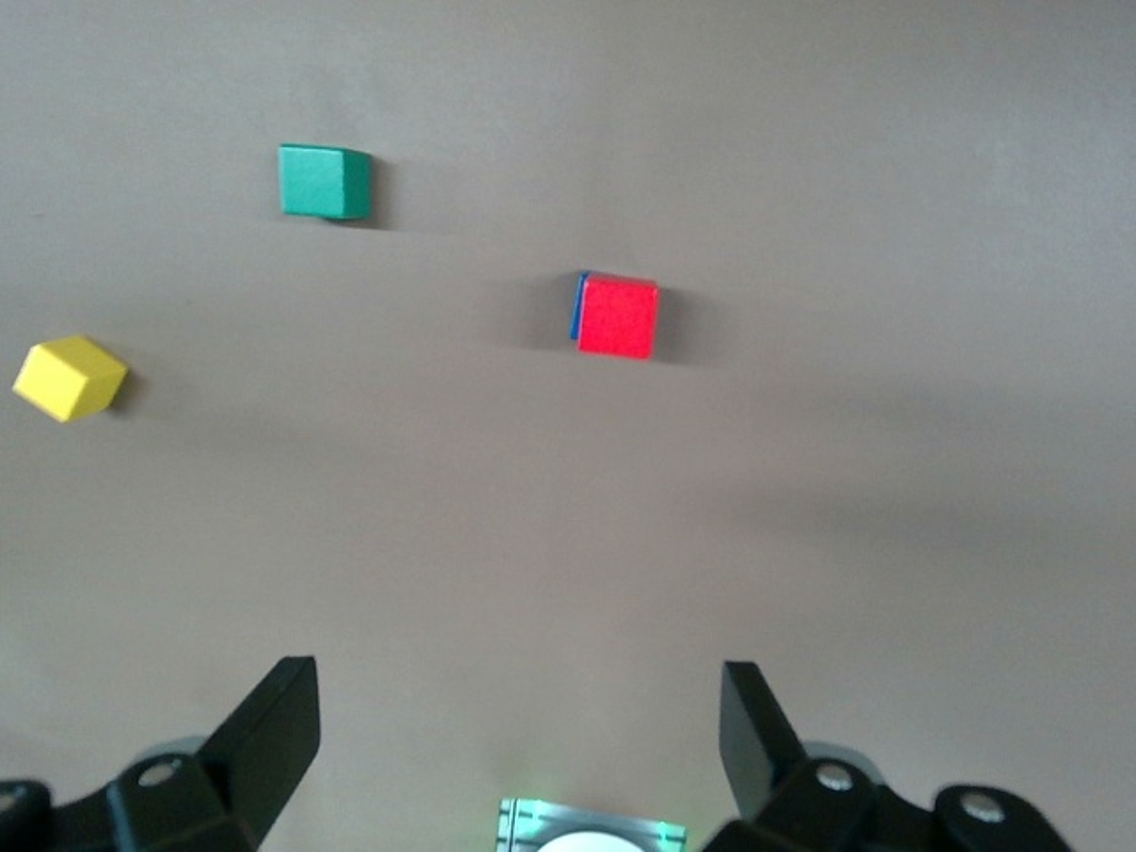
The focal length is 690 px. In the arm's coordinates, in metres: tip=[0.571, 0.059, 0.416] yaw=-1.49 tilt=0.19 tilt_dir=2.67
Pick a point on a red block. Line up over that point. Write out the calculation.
Red block: at (622, 306)
Spot straight below the gripper: (604, 362)
Error right in the image ~ 0.015 m
Error up in the image ~ 0.055 m
Image right, in the arm's axes = (cos(yaw), sin(yaw)) = (cos(-1.49), sin(-1.49)) = (0.081, -0.997)
Image up, in the arm's axes = (-sin(yaw), cos(yaw)) = (0.997, 0.081)
Move = error right * image right + error up * image up = 0.015 * (0.081, -0.997) + 0.055 * (0.997, 0.081) = (0.056, -0.010) m
Target = tip + move = (0.571, 0.059) + (0.056, -0.010) = (0.627, 0.049) m
Length of the move = sqrt(0.056**2 + (-0.010)**2) = 0.057 m
Already lined up (within 0.02 m)? 0.057 >= 0.02, so no
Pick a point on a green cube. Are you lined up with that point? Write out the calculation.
Green cube: at (325, 181)
Spot straight below the gripper: (604, 362)
Error right in the image ~ -0.200 m
Error up in the image ~ 0.141 m
Image right, in the arm's axes = (cos(yaw), sin(yaw)) = (cos(-1.49), sin(-1.49)) = (0.081, -0.997)
Image up, in the arm's axes = (-sin(yaw), cos(yaw)) = (0.997, 0.081)
Move = error right * image right + error up * image up = -0.200 * (0.081, -0.997) + 0.141 * (0.997, 0.081) = (0.124, 0.211) m
Target = tip + move = (0.571, 0.059) + (0.124, 0.211) = (0.695, 0.270) m
Length of the move = sqrt(0.124**2 + 0.211**2) = 0.245 m
Lined up (within 0.02 m)? 0.245 >= 0.02, so no
